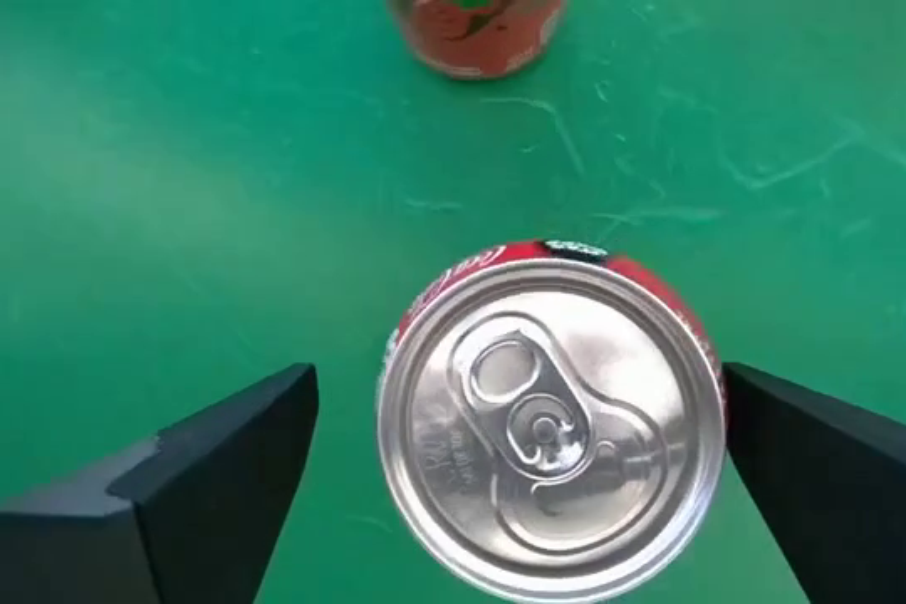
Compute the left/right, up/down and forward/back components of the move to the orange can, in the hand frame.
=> Relative to the jaws and in their own frame, the orange can is 0.4 inches left, 2.9 inches up and 4.0 inches forward.
